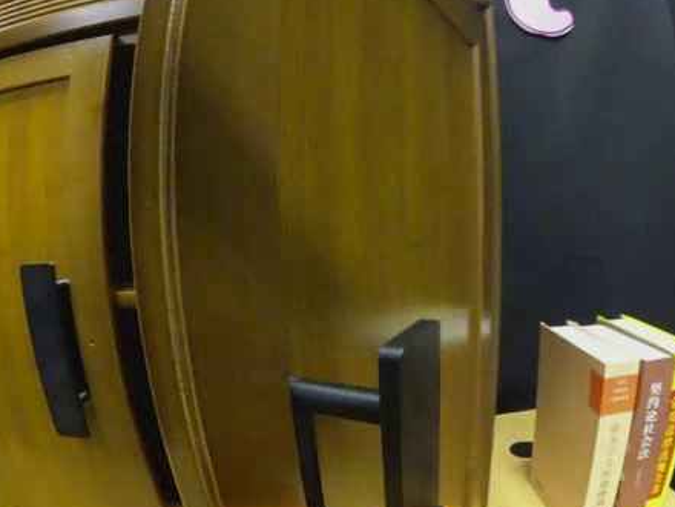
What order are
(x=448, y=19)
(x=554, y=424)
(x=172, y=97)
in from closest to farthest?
(x=172, y=97) < (x=448, y=19) < (x=554, y=424)

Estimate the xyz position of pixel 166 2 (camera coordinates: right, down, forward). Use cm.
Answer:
(-4.9, -7.8, 11.3)

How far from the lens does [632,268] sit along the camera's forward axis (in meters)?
0.938

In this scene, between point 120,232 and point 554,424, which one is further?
point 554,424

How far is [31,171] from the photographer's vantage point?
13.86 inches

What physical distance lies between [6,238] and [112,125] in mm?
144

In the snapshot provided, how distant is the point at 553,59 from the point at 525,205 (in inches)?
14.95

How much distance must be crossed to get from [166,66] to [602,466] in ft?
1.878

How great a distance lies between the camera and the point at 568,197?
932 mm

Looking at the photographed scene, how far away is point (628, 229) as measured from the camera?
933 mm

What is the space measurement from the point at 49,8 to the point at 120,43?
0.091 meters

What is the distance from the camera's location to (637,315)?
3.100ft

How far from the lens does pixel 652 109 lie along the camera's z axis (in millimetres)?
915

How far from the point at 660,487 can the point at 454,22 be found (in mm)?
625

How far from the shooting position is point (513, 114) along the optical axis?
918 millimetres

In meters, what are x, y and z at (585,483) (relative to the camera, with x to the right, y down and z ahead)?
(0.281, 0.303, 0.458)

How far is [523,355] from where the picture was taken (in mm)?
958

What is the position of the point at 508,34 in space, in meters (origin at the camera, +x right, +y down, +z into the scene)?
(0.344, -0.537, 0.904)

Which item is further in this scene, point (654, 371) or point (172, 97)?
point (654, 371)

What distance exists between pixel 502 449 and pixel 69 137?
2.703 ft

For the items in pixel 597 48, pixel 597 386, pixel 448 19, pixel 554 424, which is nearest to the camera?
pixel 448 19

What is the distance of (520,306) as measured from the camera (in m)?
0.949

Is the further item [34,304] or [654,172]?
[654,172]
